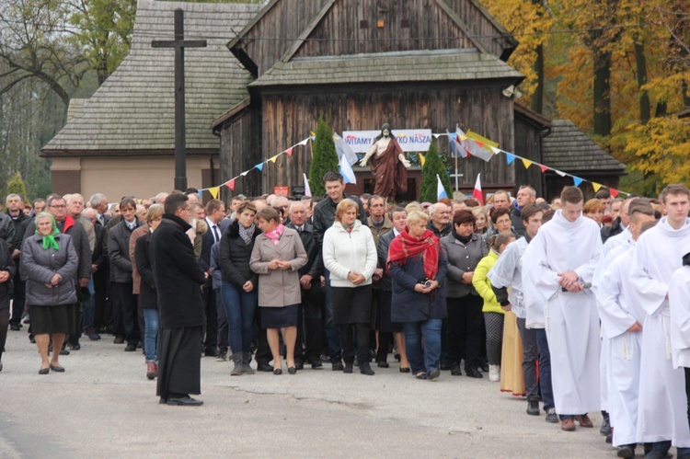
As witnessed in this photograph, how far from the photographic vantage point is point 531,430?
1040 centimetres

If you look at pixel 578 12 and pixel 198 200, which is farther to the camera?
pixel 578 12

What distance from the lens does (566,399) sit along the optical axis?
34.3ft

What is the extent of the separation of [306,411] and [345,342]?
3.05 meters

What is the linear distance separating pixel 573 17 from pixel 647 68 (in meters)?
4.79

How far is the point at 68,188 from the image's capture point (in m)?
39.2

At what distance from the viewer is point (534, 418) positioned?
11078mm

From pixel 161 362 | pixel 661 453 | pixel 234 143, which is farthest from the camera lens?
pixel 234 143

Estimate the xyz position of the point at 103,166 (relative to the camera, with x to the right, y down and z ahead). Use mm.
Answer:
(-7848, -2033, 39312)

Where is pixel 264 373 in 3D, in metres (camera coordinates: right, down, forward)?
(-0.95, 1.70, 14.22)

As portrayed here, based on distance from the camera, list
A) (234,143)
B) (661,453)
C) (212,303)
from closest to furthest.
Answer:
(661,453) < (212,303) < (234,143)

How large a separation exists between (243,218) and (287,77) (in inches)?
698

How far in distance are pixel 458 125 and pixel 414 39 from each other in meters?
2.68

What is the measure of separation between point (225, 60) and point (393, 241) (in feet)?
91.5

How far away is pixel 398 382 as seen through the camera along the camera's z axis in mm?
13469

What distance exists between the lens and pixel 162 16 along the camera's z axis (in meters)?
42.2

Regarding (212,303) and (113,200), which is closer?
(212,303)

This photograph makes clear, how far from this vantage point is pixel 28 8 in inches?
1922

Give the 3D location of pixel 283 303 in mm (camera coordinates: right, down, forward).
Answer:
(-714, 859, 14117)

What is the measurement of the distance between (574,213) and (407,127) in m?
21.1

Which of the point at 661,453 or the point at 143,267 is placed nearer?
the point at 661,453

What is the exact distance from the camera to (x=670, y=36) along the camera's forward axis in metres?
33.2

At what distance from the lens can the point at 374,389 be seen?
12.8m
